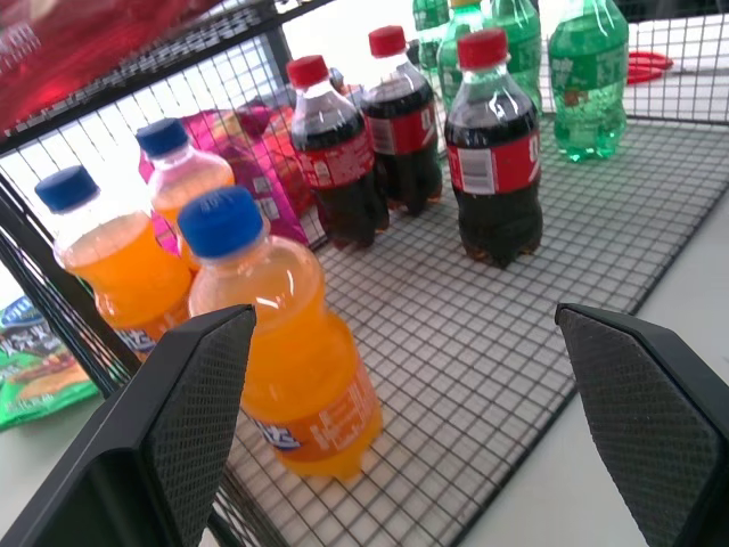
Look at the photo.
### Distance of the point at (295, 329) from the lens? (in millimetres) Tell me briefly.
The point at (295, 329) sits about 177 millimeters away.

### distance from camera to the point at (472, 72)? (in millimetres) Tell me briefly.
267 millimeters.

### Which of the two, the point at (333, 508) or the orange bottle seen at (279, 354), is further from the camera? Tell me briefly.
The point at (333, 508) is the more distant one.

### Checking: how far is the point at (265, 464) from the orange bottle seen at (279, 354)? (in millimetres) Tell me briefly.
Estimated: 111 millimeters.

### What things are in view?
Orange, dark and green soda bottles, snack bags, a black wire rack, something red in the background, and gripper jaws.

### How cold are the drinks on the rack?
I can't tell how cold the drinks are from a photo.

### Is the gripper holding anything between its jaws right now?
No, nothing is gripped.

